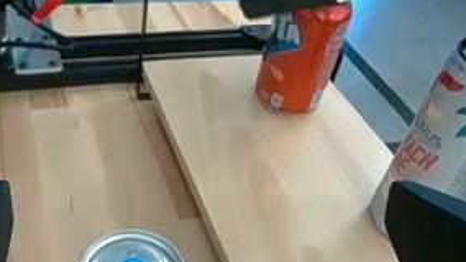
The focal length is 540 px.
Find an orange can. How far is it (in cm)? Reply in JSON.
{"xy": [302, 49], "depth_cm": 49.2}
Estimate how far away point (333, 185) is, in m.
0.449
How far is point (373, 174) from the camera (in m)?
0.466
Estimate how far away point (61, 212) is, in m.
0.452
